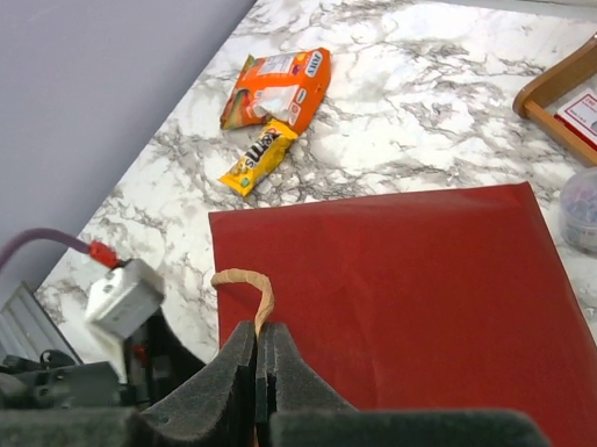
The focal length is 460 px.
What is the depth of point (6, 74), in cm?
64.0
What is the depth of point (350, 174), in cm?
57.2
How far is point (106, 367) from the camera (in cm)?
32.5
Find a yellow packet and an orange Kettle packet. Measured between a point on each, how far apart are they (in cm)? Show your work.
Yellow packet: at (265, 154), depth ≈ 61.2 cm
Orange Kettle packet: at (283, 87), depth ≈ 63.5 cm
Offset across the image ≈ 10.4 cm
Depth offset = 63.5 - 61.2 = 2.3 cm
Distance = √(offset across the image² + depth offset²) = √(10.4² + 2.3²) = 10.7 cm
